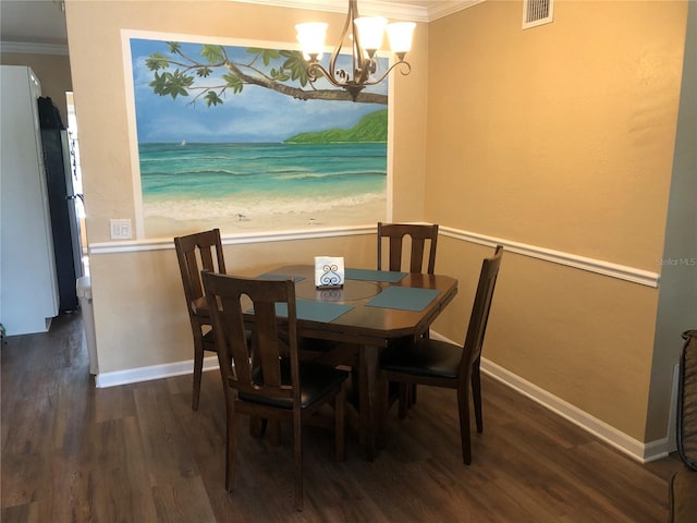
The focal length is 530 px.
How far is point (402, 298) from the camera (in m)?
2.59
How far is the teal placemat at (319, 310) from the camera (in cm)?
238.3
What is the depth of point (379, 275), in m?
3.06
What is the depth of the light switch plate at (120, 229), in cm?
322.9
